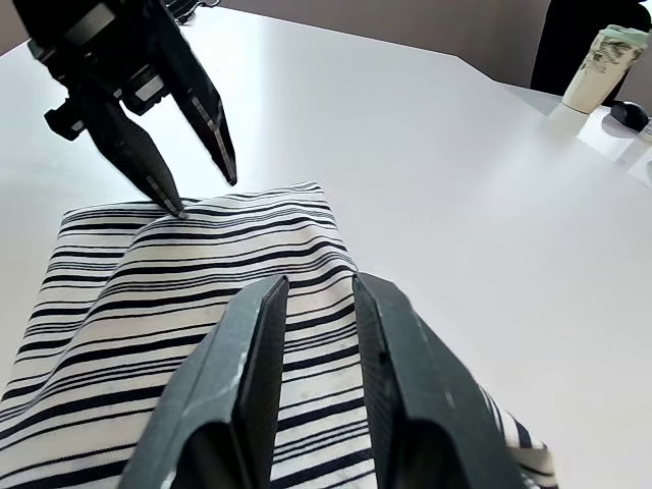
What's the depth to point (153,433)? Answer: ~52 millimeters
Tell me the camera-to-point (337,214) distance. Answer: ~254 millimeters
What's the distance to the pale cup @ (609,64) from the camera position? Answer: ~594 millimeters
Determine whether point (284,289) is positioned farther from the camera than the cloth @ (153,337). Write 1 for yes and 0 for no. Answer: 0
